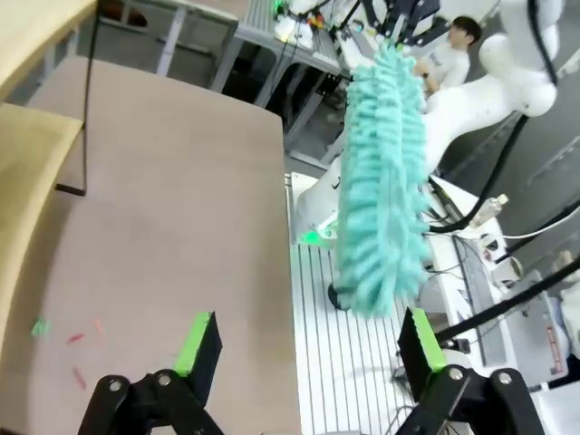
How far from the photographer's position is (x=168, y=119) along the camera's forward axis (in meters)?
0.718

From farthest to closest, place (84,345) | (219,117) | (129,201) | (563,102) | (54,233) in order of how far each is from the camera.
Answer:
(563,102) > (219,117) > (129,201) > (54,233) > (84,345)

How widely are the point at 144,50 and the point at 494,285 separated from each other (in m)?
2.686

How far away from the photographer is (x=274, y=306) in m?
0.571

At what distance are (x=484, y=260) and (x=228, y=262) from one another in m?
0.904

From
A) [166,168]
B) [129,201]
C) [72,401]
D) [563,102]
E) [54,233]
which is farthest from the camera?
[563,102]

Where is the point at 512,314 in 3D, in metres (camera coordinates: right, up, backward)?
(0.708, -0.261, -0.891)

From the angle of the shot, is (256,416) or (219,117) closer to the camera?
(256,416)

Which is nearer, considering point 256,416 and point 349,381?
point 256,416

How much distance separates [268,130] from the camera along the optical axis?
88.1 centimetres

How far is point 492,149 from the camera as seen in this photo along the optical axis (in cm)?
232.0

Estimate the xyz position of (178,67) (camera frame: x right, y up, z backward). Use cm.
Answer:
(-84.7, 120.2, -204.6)

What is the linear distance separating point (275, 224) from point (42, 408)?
1.809 ft

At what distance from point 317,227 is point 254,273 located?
0.303 meters

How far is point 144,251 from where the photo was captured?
0.508 m

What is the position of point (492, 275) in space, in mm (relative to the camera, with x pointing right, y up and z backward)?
(683, -142, -996)

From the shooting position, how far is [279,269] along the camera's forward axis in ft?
2.046

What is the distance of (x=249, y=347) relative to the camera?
0.503 m

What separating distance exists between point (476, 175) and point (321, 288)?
2.280 meters

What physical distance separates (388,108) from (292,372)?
426mm

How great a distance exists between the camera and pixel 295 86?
1952mm

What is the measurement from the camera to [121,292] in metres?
0.449

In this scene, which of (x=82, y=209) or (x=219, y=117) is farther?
(x=219, y=117)
